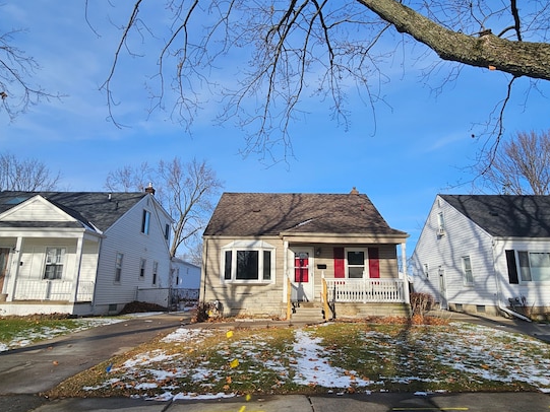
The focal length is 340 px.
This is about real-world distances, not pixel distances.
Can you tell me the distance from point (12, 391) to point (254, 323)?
8.05 metres

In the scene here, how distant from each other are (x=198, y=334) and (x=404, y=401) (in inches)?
256

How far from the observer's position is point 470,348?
25.6 feet

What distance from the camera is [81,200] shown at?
20.0m

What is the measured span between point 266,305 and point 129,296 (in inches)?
336

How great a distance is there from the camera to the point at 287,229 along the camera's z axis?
15685 mm

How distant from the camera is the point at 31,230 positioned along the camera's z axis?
15.2m

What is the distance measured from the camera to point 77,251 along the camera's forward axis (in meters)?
15.1

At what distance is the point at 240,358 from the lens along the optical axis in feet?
21.6

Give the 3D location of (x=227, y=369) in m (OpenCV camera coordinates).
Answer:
(-0.81, 2.81, 5.85)

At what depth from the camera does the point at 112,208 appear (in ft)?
62.4

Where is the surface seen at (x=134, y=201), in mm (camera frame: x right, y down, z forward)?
(-8014, -242, 19963)

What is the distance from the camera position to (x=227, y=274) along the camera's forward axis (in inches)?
612

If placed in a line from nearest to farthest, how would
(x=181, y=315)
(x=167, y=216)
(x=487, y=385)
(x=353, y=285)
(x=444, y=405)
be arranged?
(x=444, y=405), (x=487, y=385), (x=353, y=285), (x=181, y=315), (x=167, y=216)

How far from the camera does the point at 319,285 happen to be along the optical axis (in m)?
15.3

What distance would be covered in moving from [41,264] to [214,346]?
1281 cm

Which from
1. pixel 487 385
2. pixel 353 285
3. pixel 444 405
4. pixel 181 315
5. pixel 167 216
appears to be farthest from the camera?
pixel 167 216

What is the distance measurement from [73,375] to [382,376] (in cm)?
516

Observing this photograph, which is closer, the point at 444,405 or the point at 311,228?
the point at 444,405

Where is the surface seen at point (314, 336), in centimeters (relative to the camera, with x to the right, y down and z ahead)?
(106, 347, 903)

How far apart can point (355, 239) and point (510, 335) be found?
6.25 meters

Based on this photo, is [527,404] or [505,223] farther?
[505,223]

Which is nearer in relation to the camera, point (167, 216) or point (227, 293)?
point (227, 293)
